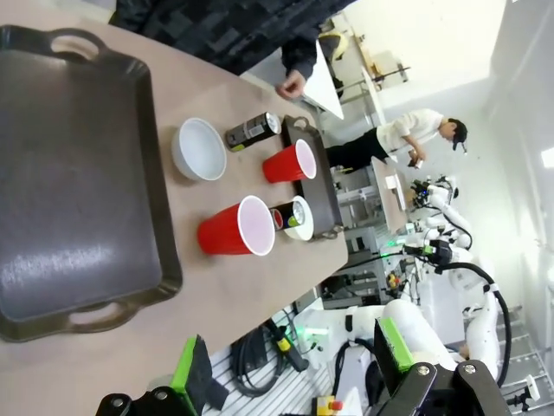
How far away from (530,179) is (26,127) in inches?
179.70

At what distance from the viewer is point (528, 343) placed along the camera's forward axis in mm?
3116

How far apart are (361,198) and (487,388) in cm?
277.0

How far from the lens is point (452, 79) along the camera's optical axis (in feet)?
12.40

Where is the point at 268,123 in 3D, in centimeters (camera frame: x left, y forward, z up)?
(0.3, 62.3, 18.6)

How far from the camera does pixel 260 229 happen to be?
53.6 cm

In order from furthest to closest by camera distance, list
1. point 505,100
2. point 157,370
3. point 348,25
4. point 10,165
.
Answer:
point 348,25 → point 505,100 → point 157,370 → point 10,165

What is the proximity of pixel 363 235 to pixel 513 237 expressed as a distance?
3478 millimetres

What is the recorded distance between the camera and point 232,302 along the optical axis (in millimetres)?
585

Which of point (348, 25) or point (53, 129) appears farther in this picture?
point (348, 25)

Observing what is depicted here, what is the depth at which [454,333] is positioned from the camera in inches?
89.02

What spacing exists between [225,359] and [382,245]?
219.1cm

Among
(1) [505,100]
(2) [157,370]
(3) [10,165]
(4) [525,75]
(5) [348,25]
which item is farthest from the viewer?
(5) [348,25]

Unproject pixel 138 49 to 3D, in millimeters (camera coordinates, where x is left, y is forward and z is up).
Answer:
(246, 498, 309)

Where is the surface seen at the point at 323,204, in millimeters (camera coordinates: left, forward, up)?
(-180, 1053, 36)

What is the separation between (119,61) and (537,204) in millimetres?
4379

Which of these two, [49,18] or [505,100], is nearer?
[49,18]

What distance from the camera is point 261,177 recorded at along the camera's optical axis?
30.80 inches

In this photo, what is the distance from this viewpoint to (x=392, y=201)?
8.766 feet

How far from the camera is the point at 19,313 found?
0.855 ft

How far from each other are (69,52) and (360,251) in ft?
8.43

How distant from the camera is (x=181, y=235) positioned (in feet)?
1.70

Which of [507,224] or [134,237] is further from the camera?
[507,224]
